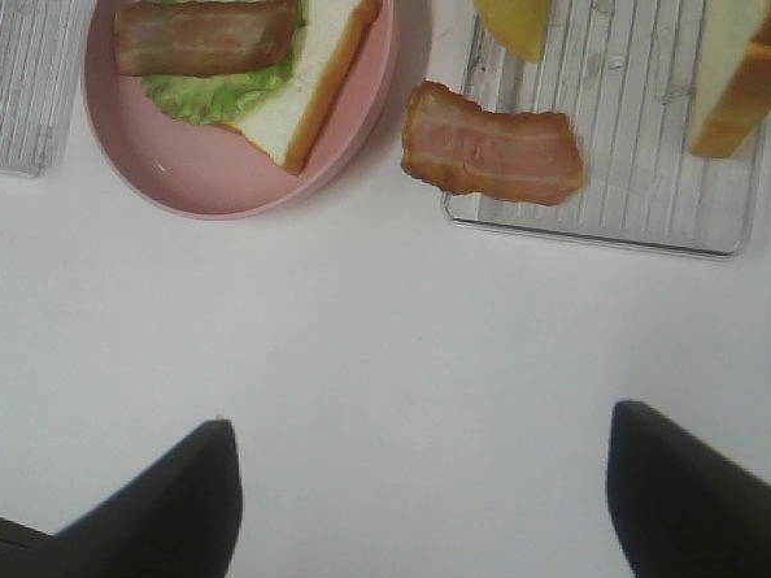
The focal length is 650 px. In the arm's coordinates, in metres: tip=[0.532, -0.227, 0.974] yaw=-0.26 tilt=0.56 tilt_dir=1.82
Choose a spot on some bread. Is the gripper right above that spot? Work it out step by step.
Bread: at (758, 44)
Where the gripper would land: (528, 397)
Offset right in the picture ≈ 0.087 m
Offset up in the picture ≈ 0.120 m
Picture right, in the arm's axes = (cos(yaw), sin(yaw)) = (cos(-0.26), sin(-0.26)) = (0.966, -0.257)
Picture up, in the arm's axes = (-sin(yaw), cos(yaw)) = (0.257, 0.966)
Move = offset right × picture right + offset up × picture up = 0.087 × (0.966, -0.257) + 0.120 × (0.257, 0.966) = (0.115, 0.094) m
New position = tip + move = (0.532, -0.227) + (0.115, 0.094) = (0.647, -0.133) m
Distance to move = √(0.115² + 0.094²) = 0.149 m
Lined up (within 0.02 m)? 0.149 ≥ 0.02, so no
